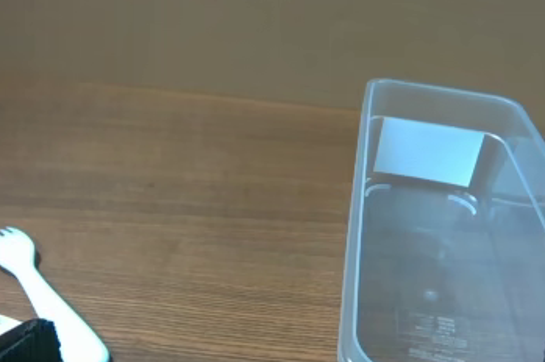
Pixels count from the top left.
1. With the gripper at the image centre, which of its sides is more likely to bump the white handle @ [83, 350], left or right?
left
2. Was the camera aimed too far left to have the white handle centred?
no
